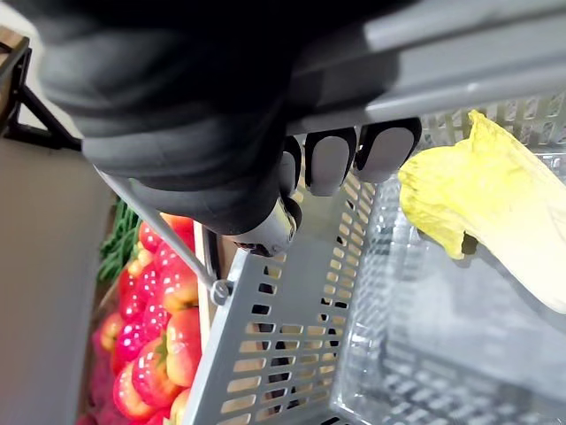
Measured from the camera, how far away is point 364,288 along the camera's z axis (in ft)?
1.028

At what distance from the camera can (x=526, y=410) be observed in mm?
205

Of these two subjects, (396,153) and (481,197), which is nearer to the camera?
(396,153)

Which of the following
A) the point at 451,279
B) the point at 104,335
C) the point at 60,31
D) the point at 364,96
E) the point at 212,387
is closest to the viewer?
the point at 60,31

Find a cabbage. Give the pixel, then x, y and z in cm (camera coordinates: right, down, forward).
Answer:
[495,204], at (15.6, -1.3, 18.8)

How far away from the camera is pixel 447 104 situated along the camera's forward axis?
62 millimetres

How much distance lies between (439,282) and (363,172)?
228 mm

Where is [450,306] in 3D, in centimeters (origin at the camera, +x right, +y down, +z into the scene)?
(17.2, 8.3, 26.2)

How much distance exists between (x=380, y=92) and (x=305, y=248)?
0.178 metres

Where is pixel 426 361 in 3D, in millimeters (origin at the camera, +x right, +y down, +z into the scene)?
(148, 136, 261)

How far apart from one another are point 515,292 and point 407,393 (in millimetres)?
136

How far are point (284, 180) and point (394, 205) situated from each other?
0.254 meters

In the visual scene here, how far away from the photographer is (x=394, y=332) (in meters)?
0.283

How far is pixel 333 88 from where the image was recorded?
2.69 inches

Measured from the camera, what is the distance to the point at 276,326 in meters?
0.221

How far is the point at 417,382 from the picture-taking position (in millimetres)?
260

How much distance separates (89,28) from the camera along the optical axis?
3.9cm

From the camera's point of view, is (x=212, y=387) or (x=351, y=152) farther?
(x=212, y=387)
